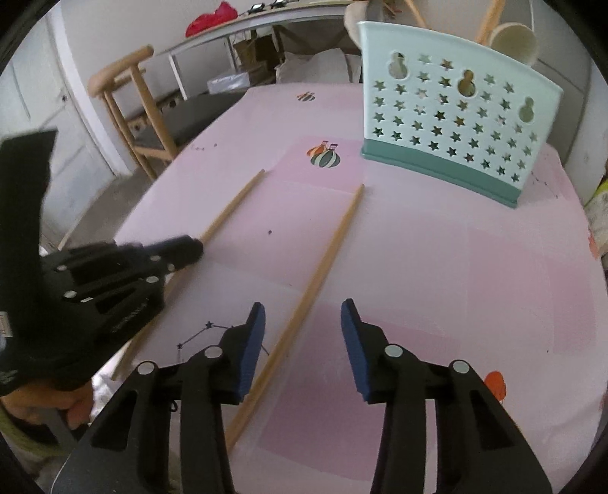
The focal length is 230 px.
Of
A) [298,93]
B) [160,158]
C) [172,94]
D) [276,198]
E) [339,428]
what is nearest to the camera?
[339,428]

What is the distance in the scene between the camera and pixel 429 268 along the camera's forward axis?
146 mm

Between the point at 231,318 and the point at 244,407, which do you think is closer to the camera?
the point at 244,407

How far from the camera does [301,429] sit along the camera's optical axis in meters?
0.099

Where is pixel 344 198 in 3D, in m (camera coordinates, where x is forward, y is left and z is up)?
(0.193, -0.035, 0.043)

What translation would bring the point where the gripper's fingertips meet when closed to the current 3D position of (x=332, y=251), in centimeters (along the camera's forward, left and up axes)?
(3.4, -2.0, 3.5)

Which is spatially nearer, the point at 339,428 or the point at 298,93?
the point at 339,428

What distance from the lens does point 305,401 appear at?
0.358 feet

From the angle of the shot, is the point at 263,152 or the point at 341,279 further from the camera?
the point at 263,152

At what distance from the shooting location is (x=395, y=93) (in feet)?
0.489

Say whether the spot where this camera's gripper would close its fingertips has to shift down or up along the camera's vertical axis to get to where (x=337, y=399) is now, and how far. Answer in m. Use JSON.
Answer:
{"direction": "down", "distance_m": 0.046}

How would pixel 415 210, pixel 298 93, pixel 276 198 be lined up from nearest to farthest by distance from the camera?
pixel 415 210 < pixel 276 198 < pixel 298 93

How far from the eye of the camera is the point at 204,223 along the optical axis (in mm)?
199

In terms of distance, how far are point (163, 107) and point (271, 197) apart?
161.7cm

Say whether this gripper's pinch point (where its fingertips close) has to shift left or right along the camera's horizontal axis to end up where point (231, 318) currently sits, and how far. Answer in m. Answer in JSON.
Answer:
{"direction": "left", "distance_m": 0.048}

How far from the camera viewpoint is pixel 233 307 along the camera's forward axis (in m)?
0.148

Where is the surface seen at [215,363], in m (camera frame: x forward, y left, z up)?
(0.069, 0.030, -0.039)

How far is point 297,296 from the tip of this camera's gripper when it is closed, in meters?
0.020

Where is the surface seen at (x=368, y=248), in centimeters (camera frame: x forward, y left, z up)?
(16.1, -4.7, 0.0)

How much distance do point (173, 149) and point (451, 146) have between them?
2.049 feet

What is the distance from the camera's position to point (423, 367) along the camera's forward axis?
64mm

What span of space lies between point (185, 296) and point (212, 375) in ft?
0.357

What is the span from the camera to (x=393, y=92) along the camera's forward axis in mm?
150

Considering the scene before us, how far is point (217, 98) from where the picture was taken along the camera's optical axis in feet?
2.151

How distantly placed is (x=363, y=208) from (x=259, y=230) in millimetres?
86

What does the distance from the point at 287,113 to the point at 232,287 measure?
0.952 feet

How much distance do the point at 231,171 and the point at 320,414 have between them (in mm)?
241
